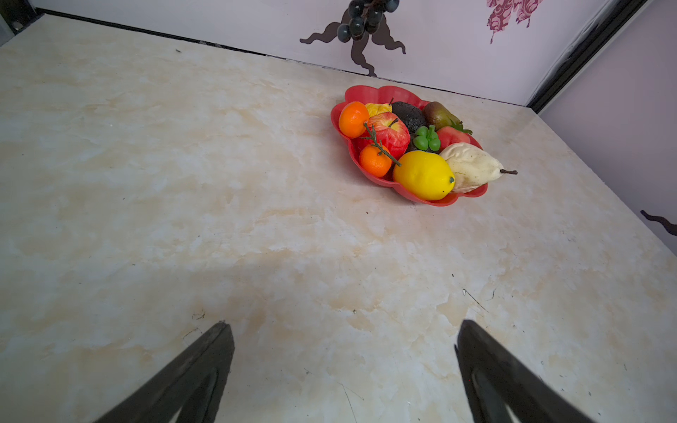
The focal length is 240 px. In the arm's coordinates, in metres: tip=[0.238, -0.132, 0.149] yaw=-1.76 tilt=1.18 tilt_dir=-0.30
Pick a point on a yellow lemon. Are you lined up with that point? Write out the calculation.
Yellow lemon: at (424, 173)
Where the gripper would land, going straight down: (301, 376)
Offset right in the image ~ 0.122 m
Offset up in the image ~ 0.187 m
Image right, in the arm's axes = (cos(yaw), sin(yaw)) = (cos(-1.76), sin(-1.76)) = (-0.188, -0.982)
Image up, in the arm's axes = (-sin(yaw), cos(yaw)) = (0.982, -0.188)
Move = offset right * image right + offset up * image up = 0.122 * (-0.188, -0.982) + 0.187 * (0.982, -0.188) = (0.161, -0.155) m
Goal = tip + move = (0.238, -0.132) + (0.161, -0.155) = (0.399, -0.287) m
Distance to move = sqrt(0.161**2 + (-0.155)**2) = 0.223 m
Lined up (within 0.02 m)? 0.223 >= 0.02, so no
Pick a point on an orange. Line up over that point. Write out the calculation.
Orange: at (353, 116)
Where the gripper would land, going straight down: (301, 376)
Offset right in the image ~ 0.031 m
Offset up in the image ~ 0.248 m
Image right, in the arm's axes = (cos(yaw), sin(yaw)) = (cos(-1.76), sin(-1.76)) = (-0.188, -0.982)
Image up, in the arm's axes = (-sin(yaw), cos(yaw)) = (0.982, -0.188)
Move = offset right * image right + offset up * image up = 0.031 * (-0.188, -0.982) + 0.248 * (0.982, -0.188) = (0.238, -0.077) m
Goal = tip + move = (0.238, -0.132) + (0.238, -0.077) = (0.476, -0.209) m
Distance to move = sqrt(0.238**2 + (-0.077)**2) = 0.250 m
Already lined up (within 0.02 m)? 0.250 >= 0.02, so no
